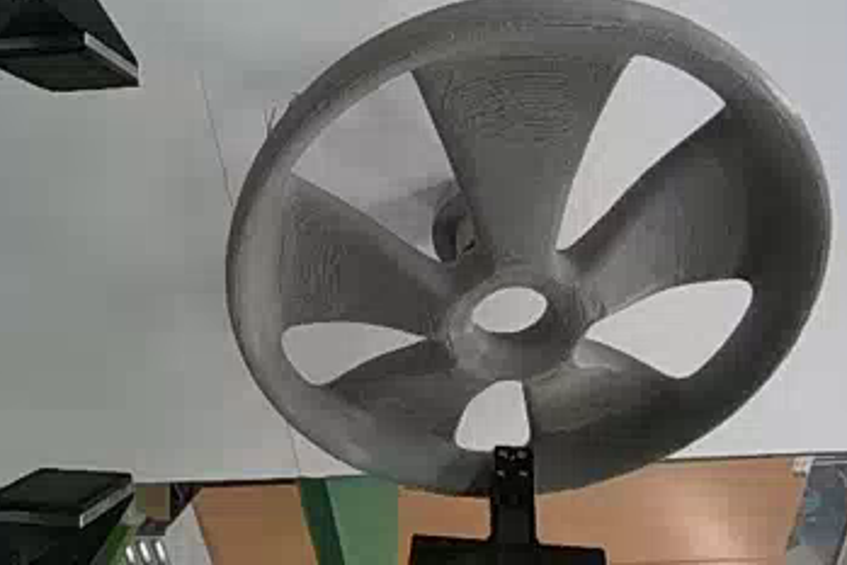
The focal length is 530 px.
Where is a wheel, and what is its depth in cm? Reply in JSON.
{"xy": [515, 59], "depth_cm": 18.4}
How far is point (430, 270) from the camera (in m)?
0.253
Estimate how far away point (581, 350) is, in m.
0.294
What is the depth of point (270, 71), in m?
0.387
